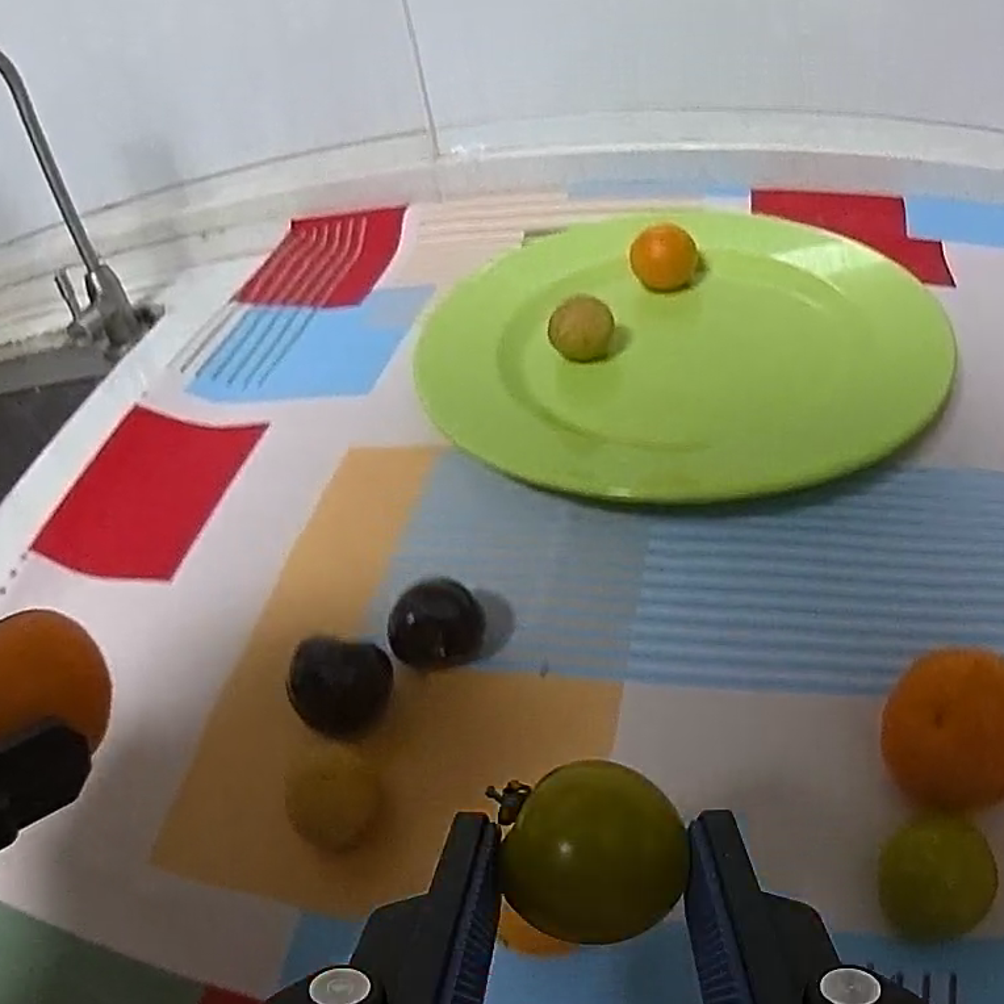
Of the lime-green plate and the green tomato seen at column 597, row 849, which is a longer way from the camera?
The lime-green plate
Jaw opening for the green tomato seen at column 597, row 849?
About 1.0 in
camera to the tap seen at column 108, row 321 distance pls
About 17.3 in
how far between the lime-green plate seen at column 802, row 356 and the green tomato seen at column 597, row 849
About 10.2 in
